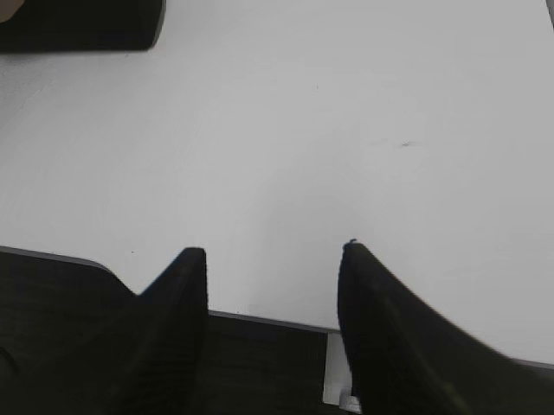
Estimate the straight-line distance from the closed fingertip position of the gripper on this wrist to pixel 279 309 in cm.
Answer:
20.6

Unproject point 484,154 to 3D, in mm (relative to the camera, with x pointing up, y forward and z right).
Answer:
(34, 385, 185)

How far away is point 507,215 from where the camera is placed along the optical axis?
35.8 cm

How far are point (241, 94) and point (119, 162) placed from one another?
0.129 meters

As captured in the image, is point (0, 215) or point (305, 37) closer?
point (0, 215)

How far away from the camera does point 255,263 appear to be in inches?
13.11

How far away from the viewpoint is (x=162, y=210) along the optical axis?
0.352 metres

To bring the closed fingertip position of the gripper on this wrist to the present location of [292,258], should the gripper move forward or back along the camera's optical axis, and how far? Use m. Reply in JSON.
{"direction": "forward", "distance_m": 0.214}

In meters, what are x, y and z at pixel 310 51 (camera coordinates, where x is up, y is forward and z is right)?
(0.145, 0.440, 0.032)

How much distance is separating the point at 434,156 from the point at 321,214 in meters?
0.119

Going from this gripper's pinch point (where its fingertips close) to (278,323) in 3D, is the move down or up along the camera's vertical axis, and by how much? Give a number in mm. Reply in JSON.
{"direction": "down", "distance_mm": 72}

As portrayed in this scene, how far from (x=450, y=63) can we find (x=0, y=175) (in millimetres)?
432

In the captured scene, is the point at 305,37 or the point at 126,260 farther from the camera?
the point at 305,37

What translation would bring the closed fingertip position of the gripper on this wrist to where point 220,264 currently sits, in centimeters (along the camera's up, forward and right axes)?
(-3.1, 21.0, -4.5)

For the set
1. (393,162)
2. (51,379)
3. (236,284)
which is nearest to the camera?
(51,379)

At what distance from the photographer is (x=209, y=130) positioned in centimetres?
38.9

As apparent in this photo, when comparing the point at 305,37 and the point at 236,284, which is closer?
the point at 236,284

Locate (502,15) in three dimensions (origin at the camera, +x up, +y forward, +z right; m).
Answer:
(0.193, 0.468, 0.244)

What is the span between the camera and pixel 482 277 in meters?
0.332

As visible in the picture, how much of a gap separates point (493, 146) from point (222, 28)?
29.4 cm

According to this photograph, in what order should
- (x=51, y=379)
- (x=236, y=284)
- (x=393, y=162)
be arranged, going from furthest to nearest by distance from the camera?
(x=393, y=162) → (x=236, y=284) → (x=51, y=379)

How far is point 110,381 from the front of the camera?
2.41 inches

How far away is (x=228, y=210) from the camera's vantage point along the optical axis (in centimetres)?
35.3

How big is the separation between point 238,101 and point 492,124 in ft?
0.789

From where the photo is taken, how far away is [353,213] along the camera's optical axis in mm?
355

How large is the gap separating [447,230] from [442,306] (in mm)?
64

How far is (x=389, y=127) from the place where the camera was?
1.303 ft
